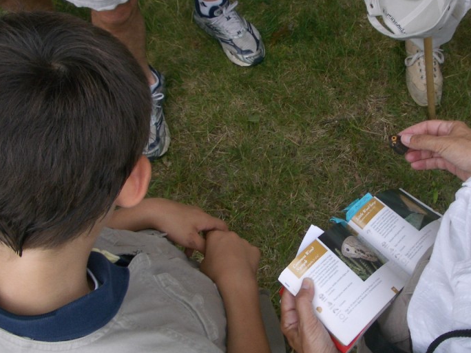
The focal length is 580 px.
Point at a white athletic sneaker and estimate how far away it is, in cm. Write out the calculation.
Position in the image: (157, 122)
Edge pixels: (154, 159), (158, 72)
Size in pixels = √((158 − 154)² + (159 − 72)²) = 87 px
True size ≈ 22.1 cm
Distance from the camera = focal length × true size ÷ size in pixels = 580 × 22.1 ÷ 87 = 147.3 cm
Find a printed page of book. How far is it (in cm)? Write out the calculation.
Position in the image: (345, 280)
Edge pixels: (305, 240), (379, 312)
Size in pixels = √((379 − 305)² + (312 − 240)²) = 103 px
True size ≈ 17.7 cm
Distance from the camera = focal length × true size ÷ size in pixels = 580 × 17.7 ÷ 103 = 99.7 cm
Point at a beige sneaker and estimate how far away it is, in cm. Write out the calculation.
Position in the image: (420, 75)
Edge pixels: (410, 40), (427, 104)
Size in pixels = √((427 − 410)² + (104 − 40)²) = 66 px
True size ≈ 17.0 cm
Distance from the camera = focal length × true size ÷ size in pixels = 580 × 17.0 ÷ 66 = 149.4 cm
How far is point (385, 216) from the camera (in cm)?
107.5
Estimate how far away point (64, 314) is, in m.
0.76
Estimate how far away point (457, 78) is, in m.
1.54
